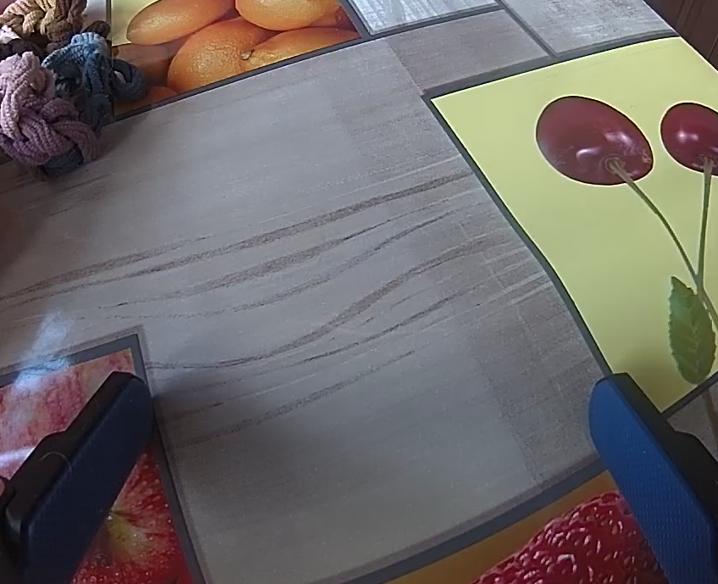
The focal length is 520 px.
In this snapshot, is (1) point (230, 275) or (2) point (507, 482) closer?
(2) point (507, 482)

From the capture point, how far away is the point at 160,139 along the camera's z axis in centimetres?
15.4

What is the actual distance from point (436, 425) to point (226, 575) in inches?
2.19

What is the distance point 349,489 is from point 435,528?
0.064ft

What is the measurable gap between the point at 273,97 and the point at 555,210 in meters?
0.096

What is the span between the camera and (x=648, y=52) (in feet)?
0.551

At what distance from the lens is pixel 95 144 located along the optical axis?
148 millimetres

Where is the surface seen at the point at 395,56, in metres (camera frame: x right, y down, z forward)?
(0.013, -0.081, 0.168)

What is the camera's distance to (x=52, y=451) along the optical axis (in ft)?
0.259

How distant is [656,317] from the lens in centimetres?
12.0

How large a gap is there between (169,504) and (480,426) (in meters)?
0.070

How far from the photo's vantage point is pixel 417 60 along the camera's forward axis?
0.167 m

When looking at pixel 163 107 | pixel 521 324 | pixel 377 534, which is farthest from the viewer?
pixel 163 107

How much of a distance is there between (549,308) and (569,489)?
0.044 m

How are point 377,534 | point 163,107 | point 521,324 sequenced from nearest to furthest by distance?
point 377,534 < point 521,324 < point 163,107

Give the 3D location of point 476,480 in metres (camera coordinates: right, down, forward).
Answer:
(0.025, 0.040, 0.105)

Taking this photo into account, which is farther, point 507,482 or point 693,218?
point 693,218

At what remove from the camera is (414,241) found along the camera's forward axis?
0.438ft

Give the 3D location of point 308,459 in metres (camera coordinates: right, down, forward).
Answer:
(-0.011, 0.036, 0.108)

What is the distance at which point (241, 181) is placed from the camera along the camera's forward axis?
0.145 metres

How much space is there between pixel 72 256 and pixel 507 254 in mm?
119

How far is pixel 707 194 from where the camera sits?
13.6 centimetres

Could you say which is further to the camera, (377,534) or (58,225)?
(58,225)
